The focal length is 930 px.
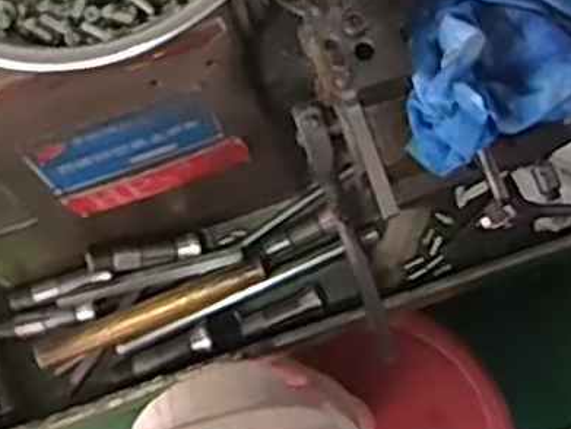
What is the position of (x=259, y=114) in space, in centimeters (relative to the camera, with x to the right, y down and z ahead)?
(-1.4, -5.6, 52.1)

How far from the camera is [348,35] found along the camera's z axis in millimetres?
432

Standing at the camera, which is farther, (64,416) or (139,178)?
(64,416)

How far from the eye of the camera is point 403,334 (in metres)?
0.958

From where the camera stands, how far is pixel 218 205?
0.659 meters

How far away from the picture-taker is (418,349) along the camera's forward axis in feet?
3.115

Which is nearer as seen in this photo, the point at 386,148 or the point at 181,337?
the point at 386,148

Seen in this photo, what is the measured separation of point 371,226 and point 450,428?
1.123ft

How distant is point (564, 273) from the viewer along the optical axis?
1.215 metres

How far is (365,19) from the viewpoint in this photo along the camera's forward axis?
435mm

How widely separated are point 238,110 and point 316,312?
0.185 metres

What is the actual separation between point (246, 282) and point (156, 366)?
0.271 feet

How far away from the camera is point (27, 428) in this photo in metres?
0.640

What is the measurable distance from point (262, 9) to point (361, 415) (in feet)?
1.795

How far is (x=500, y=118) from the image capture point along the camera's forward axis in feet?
1.431

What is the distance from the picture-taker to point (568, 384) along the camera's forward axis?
125.0 cm

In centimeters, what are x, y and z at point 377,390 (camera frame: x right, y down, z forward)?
(9.3, 17.8, 93.5)

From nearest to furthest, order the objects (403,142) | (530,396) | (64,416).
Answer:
(403,142)
(64,416)
(530,396)

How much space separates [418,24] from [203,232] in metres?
0.279

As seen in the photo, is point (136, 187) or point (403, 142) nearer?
point (403, 142)

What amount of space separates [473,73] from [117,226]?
300 millimetres

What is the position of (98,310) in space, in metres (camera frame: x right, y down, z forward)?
(-0.129, 0.066, 0.663)

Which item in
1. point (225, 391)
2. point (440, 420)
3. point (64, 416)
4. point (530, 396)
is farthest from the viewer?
point (530, 396)
